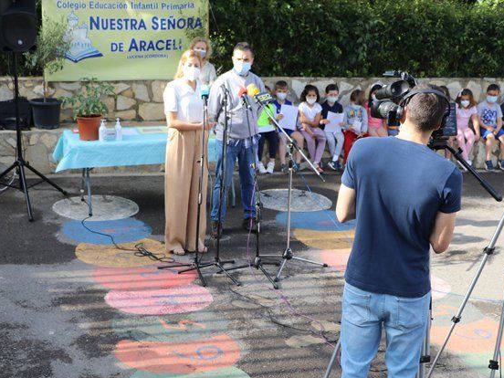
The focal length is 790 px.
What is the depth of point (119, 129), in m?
8.555
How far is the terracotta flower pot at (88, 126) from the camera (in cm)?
847.7
